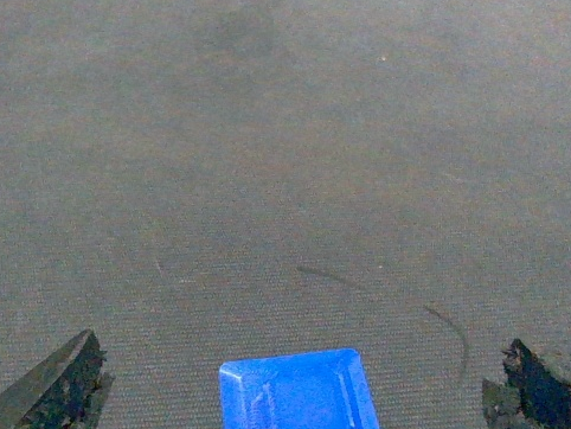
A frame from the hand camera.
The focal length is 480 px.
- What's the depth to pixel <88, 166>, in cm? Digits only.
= 32.6
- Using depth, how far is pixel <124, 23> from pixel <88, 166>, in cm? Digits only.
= 22.6
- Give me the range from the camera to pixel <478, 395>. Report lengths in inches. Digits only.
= 8.8
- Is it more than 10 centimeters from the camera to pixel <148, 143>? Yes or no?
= yes
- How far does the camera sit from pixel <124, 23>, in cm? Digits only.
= 48.5
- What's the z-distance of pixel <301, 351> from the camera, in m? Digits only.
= 0.234
